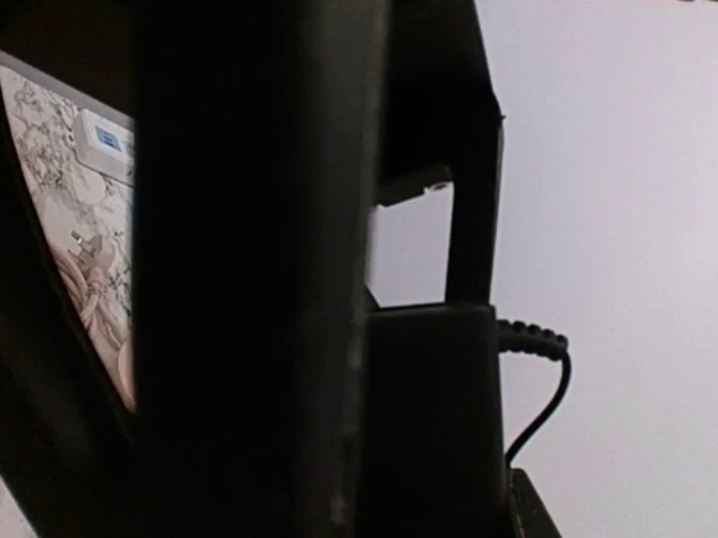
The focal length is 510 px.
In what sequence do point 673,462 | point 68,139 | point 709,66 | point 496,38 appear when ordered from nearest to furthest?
point 68,139 → point 673,462 → point 709,66 → point 496,38

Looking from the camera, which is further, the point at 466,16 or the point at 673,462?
the point at 673,462

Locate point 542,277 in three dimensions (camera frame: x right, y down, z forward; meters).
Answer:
(0.294, 0.015, 0.774)

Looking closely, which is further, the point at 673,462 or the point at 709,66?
the point at 709,66

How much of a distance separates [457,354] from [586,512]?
77.3 cm

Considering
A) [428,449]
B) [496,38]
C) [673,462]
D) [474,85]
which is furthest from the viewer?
[496,38]

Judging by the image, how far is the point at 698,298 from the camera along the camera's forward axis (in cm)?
65.7

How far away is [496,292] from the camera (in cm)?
80.3

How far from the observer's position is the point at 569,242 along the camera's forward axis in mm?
765

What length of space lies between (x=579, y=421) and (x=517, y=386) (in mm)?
114

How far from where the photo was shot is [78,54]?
6.8cm

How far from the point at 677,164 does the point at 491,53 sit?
40.9cm

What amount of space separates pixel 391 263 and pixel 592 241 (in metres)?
0.348

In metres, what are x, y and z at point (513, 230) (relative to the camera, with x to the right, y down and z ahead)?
(0.256, -0.062, 0.810)

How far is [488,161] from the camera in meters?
0.116

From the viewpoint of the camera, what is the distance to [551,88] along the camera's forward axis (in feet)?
2.699

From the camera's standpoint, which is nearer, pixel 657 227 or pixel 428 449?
pixel 428 449

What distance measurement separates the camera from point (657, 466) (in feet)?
2.087

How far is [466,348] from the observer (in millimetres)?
75

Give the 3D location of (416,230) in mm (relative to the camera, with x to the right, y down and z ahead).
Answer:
(102, -67, 884)

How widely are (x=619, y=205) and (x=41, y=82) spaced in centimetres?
86.6

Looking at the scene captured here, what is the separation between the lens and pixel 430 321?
7.5 cm

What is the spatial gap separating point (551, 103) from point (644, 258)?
0.320m
